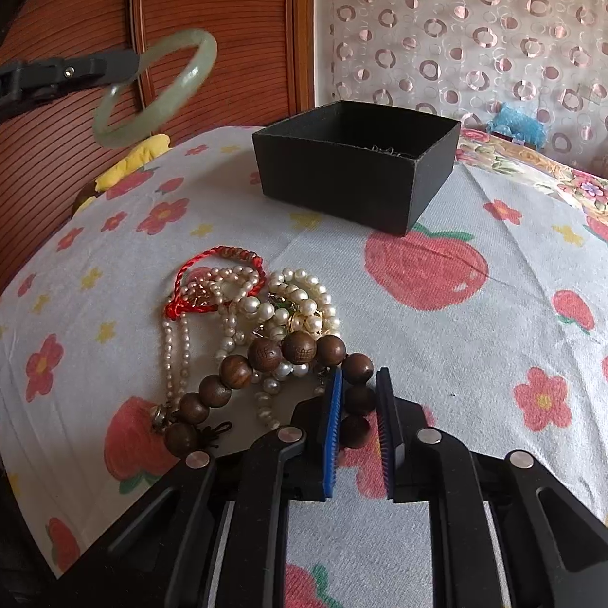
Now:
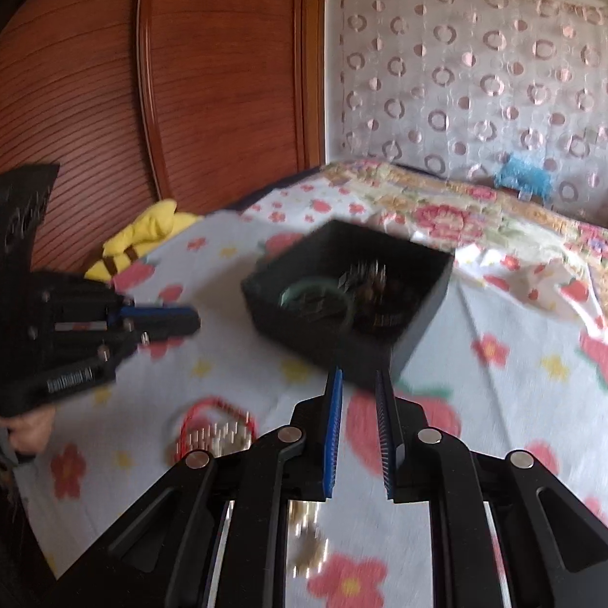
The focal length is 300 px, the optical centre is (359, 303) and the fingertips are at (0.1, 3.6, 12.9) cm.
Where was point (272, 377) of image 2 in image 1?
[281, 227]
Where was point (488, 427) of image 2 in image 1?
[514, 267]
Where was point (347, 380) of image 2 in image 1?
[362, 224]
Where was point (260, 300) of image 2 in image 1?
[271, 138]
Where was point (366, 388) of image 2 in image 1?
[382, 231]
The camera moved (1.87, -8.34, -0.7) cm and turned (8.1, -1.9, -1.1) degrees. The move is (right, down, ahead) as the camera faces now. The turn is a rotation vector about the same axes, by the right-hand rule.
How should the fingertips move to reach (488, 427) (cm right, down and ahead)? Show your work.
In image 1: (514, 267)
Lens distortion: too large to triangulate
Depth ~ 18.4 cm
Right of the camera ~ 9.1 cm
Down from the camera ~ 8.7 cm
Offset = (right, down, depth) - fingertips = (9.1, 8.7, 18.4) - (0.1, 3.6, 12.9) = (9.0, 5.1, 5.5) cm
Between the fingers? no
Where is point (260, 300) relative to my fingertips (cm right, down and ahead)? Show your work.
In image 1: (271, 138)
Lens distortion: too large to triangulate
Depth ~ 20.5 cm
Right of the camera ~ -7.0 cm
Down from the camera ~ -0.2 cm
Offset = (right, down, depth) - fingertips = (-7.0, -0.2, 20.5) - (0.1, 3.6, 12.9) = (-7.1, -3.8, 7.6) cm
Between the fingers? no
